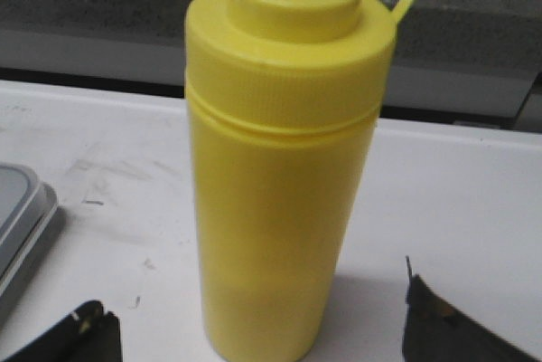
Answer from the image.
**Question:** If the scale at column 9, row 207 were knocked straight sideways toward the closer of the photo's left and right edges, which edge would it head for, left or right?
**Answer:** Left

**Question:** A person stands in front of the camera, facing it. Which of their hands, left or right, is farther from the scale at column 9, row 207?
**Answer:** Left

